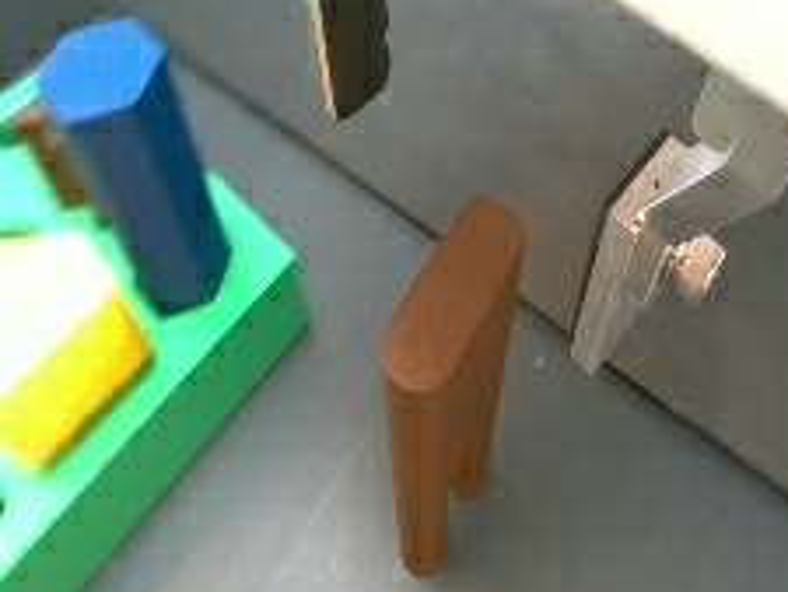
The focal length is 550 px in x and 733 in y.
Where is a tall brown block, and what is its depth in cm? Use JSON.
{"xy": [443, 352], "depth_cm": 16.3}
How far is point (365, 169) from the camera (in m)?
0.387
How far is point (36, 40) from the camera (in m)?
0.450
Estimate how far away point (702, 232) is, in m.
0.096
